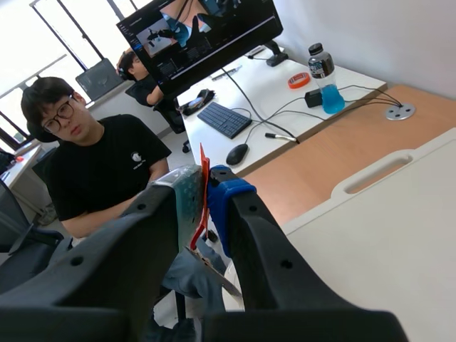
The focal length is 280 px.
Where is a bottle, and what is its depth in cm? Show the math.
Pixel: (320, 62)
Opposite edges: (315, 44), (335, 112)
Apparent size = sqrt((335 - 315)**2 + (112 - 44)**2) = 71 px
Physical size ~ 22.4 cm
Distance from the camera = focal length * physical size / apparent size = 280 * 22.4 / 71 = 88.3 cm
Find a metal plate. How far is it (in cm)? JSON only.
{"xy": [395, 113], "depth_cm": 77.6}
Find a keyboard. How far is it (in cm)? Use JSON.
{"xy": [221, 117], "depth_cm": 125.1}
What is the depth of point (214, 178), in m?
0.113
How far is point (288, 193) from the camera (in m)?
0.756
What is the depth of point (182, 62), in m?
1.208
